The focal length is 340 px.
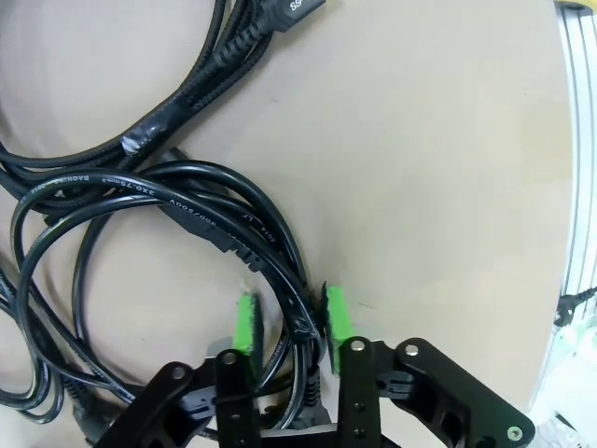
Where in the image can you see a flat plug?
(294, 8)

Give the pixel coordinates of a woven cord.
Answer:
[215, 65]

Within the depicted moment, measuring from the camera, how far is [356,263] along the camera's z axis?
155 mm

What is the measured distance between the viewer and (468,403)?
76 mm

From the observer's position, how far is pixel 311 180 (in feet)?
0.465

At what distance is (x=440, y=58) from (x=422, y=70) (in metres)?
0.011

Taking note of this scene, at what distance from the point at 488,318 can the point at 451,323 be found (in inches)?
1.00

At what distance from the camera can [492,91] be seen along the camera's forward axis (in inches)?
5.15

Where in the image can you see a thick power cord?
(187, 200)

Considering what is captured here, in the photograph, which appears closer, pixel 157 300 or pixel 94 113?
pixel 94 113

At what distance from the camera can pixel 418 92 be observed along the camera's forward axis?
131 millimetres

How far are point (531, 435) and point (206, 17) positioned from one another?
0.180 m

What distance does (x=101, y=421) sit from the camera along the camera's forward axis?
16.4 cm

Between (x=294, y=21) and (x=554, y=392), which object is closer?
(x=294, y=21)

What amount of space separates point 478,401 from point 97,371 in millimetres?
190

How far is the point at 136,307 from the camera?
158mm

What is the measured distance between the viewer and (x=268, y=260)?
0.442ft

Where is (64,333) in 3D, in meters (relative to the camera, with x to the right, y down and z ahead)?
(-0.133, 0.059, 0.154)

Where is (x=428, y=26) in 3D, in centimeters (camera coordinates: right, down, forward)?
(5.6, -8.8, 12.1)
